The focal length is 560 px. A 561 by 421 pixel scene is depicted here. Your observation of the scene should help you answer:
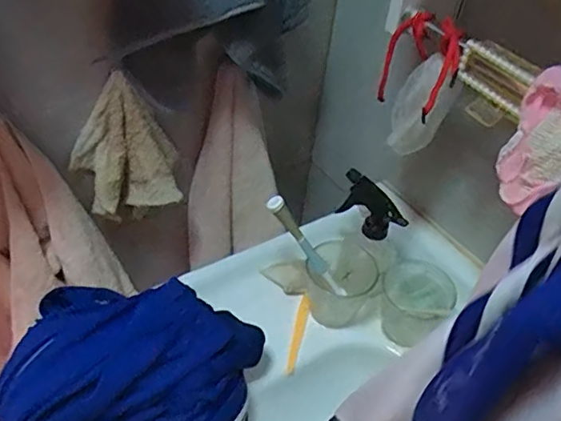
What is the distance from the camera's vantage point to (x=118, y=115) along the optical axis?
0.642 meters

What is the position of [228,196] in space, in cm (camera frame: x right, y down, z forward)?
(-7.1, -1.9, 76.7)

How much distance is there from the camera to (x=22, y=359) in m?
0.509

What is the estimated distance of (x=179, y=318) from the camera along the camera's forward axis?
21.84 inches

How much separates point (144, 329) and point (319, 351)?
223 millimetres

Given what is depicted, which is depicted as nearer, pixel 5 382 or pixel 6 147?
pixel 5 382

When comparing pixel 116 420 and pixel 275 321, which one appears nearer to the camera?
pixel 116 420

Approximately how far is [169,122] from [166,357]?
28.7 centimetres

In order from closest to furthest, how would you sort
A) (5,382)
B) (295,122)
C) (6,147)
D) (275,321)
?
(5,382), (6,147), (275,321), (295,122)

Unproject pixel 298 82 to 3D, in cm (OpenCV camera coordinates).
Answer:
(2.6, -17.8, 78.7)

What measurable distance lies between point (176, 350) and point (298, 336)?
0.178 m

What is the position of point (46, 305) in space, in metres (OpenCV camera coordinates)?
(-0.235, 0.095, 0.567)

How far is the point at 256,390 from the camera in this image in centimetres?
62.3

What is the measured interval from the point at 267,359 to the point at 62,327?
22.7 centimetres

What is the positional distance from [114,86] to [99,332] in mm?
270

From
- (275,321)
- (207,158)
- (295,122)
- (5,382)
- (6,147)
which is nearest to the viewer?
(5,382)

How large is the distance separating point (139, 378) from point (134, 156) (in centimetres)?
27.5

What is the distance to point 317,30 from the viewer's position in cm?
74.8

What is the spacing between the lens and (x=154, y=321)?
543 millimetres

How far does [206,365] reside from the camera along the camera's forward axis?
539 mm

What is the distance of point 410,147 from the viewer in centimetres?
56.0

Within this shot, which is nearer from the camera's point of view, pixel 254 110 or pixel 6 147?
pixel 6 147

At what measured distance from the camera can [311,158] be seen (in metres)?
0.902
